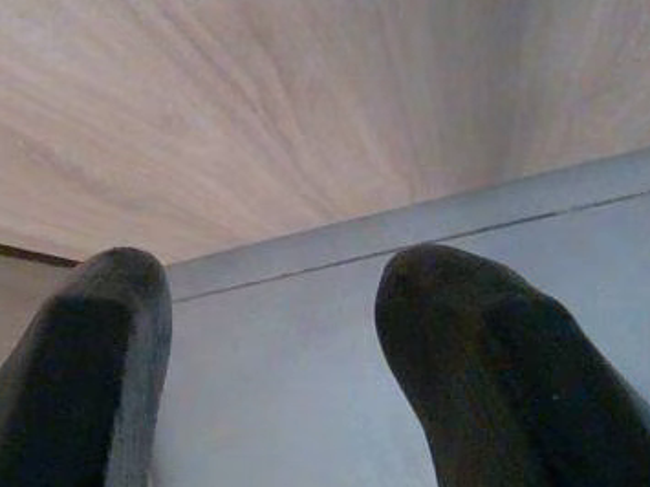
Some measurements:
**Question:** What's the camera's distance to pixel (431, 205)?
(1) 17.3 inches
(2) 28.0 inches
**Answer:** 2

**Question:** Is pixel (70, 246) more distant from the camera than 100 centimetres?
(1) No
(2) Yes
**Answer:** 1

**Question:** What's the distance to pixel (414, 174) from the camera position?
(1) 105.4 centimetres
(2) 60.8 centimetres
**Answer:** 2

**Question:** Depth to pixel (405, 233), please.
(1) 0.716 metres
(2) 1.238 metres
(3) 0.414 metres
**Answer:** 1

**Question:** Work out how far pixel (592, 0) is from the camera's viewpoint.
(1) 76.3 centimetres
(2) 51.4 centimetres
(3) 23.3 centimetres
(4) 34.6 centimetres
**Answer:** 4

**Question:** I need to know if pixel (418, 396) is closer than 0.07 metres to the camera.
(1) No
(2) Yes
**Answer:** 1

